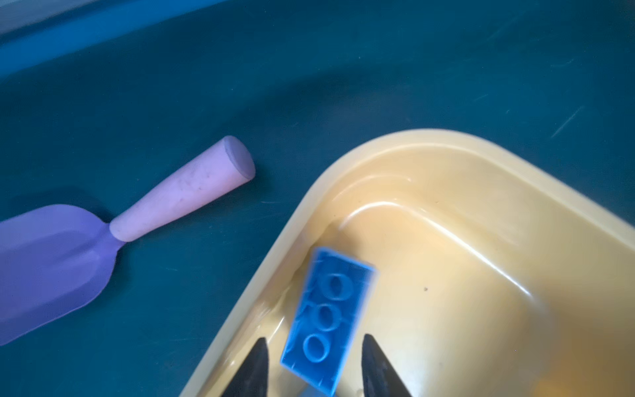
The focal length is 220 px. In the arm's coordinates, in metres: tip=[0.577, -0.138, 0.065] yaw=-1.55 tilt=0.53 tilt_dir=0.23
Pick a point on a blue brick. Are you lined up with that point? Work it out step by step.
Blue brick: at (326, 316)
Going straight down, the gripper lands at: (316, 326)
Offset right in the picture ≈ 0.006 m
Offset up in the picture ≈ 0.005 m
Picture right, in the arm's axes = (cos(yaw), sin(yaw)) = (cos(-1.55), sin(-1.55)) = (0.021, -1.000)
Picture up, in the arm's axes = (-sin(yaw), cos(yaw)) = (1.000, 0.021)
Move = offset right · picture right + offset up · picture up = 0.006 · (0.021, -1.000) + 0.005 · (1.000, 0.021) = (0.005, -0.006) m
Target = tip + move = (0.577, -0.138) + (0.005, -0.006) = (0.582, -0.144) m
Length of the move = √(0.005² + (-0.006)²) = 0.008 m
Lined up (within 0.02 m)? 0.008 < 0.02, so yes
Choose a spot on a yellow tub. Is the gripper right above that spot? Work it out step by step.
Yellow tub: at (446, 154)
Going straight down, the gripper lands at: (316, 326)
Offset right in the picture ≈ 0.054 m
Offset up in the picture ≈ 0.072 m
Picture right, in the arm's axes = (cos(yaw), sin(yaw)) = (cos(-1.55), sin(-1.55)) = (0.021, -1.000)
Picture up, in the arm's axes = (-sin(yaw), cos(yaw)) = (1.000, 0.021)
Move = offset right · picture right + offset up · picture up = 0.054 · (0.021, -1.000) + 0.072 · (1.000, 0.021) = (0.073, -0.052) m
Target = tip + move = (0.577, -0.138) + (0.073, -0.052) = (0.650, -0.190) m
Length of the move = √(0.073² + (-0.052)²) = 0.090 m
Lined up (within 0.02 m)? 0.090 ≥ 0.02, so no
